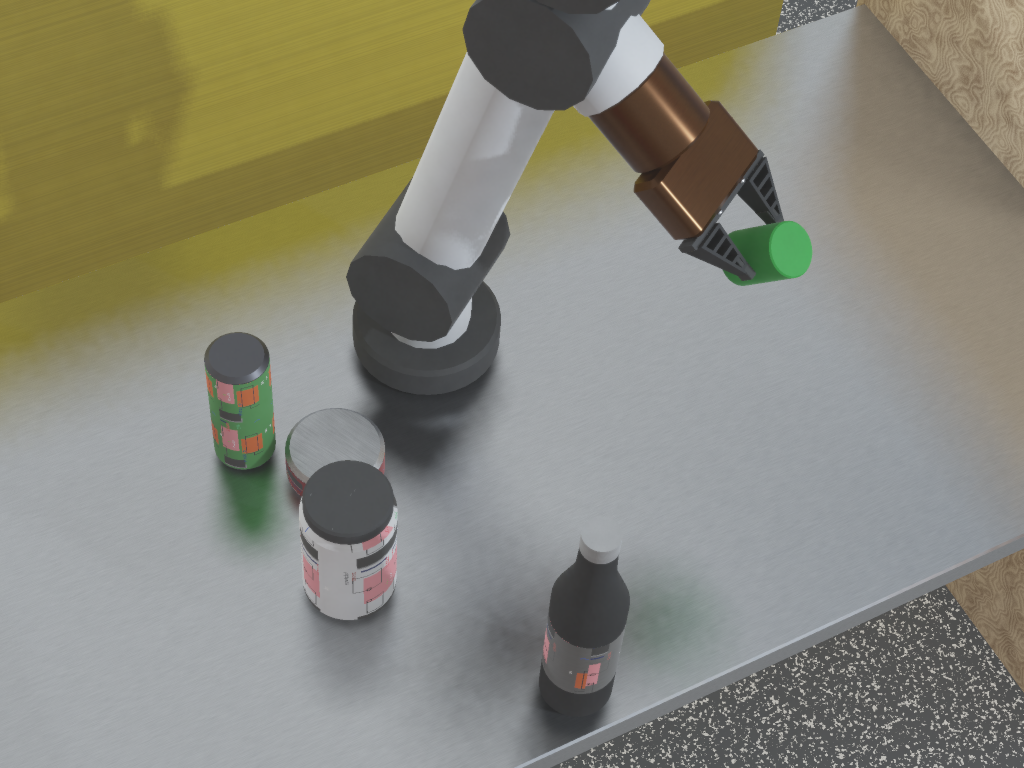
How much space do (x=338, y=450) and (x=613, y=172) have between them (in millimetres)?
438

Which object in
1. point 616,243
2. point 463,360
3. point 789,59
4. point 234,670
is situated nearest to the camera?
point 234,670

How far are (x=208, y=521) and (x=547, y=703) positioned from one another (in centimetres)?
32.8

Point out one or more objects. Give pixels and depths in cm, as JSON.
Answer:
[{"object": "jar", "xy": [348, 539], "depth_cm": 152.6}, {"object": "bottle", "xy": [586, 624], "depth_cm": 147.3}]

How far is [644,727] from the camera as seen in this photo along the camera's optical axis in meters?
2.25

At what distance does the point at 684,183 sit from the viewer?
1.45 meters

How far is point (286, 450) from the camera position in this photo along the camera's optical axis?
1685 millimetres

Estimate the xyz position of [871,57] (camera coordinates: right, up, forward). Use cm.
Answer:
(37.1, 33.7, 204.7)

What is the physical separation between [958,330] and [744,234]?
420 mm

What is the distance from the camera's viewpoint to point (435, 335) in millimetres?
1693

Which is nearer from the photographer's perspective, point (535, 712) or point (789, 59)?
point (535, 712)

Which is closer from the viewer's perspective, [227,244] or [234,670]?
[234,670]

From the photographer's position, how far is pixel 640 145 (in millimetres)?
1429

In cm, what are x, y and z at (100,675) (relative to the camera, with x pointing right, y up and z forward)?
(-32.9, -23.3, 158.8)

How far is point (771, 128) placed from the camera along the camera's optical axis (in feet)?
6.50

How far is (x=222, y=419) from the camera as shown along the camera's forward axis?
1.65 metres

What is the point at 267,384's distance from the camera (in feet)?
5.35

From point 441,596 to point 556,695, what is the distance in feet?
0.46
